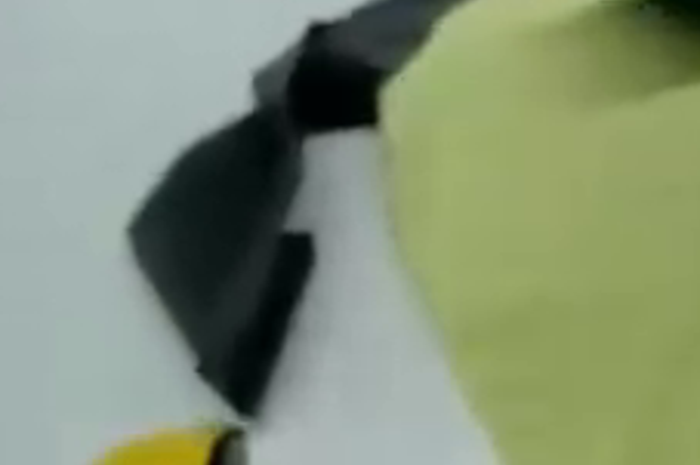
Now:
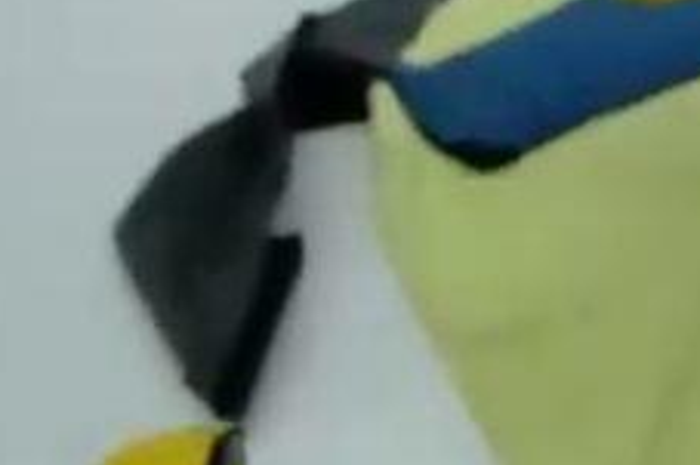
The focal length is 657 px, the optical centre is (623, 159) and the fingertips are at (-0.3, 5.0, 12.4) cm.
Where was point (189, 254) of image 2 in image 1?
[202, 252]
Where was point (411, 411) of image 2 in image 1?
[417, 403]
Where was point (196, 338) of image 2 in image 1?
[209, 334]
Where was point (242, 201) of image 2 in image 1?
[254, 202]
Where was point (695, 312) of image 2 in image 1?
[691, 308]
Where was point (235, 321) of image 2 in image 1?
[248, 318]
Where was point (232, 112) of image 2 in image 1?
[244, 115]
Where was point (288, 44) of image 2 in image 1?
[297, 50]
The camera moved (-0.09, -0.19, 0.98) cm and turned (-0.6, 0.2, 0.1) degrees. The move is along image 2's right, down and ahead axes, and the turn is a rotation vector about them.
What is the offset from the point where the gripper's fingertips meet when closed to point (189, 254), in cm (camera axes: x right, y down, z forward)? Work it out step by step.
Same point in image 1: (202, 252)
Lens distortion: too large to triangulate
Depth by eye: about 21.5 cm
Right of the camera: about -17.0 cm
Down from the camera: about 3.7 cm
From the fingertips = (right, down, depth) - fingertips = (-17.0, 3.7, 21.5) - (-0.3, 5.0, 12.4) = (-16.7, -1.3, 9.1) cm
Would the fingertips close on that exact spot? no
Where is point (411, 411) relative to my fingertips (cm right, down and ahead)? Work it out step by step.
Same point in image 1: (417, 403)
Lens distortion: too large to triangulate
Depth by eye: about 19.9 cm
Right of the camera: about -7.0 cm
Down from the camera: about 8.4 cm
From the fingertips = (right, down, depth) - fingertips = (-7.0, 8.4, 19.9) - (-0.3, 5.0, 12.4) = (-6.7, 3.4, 7.5) cm
Would the fingertips close on that exact spot? no
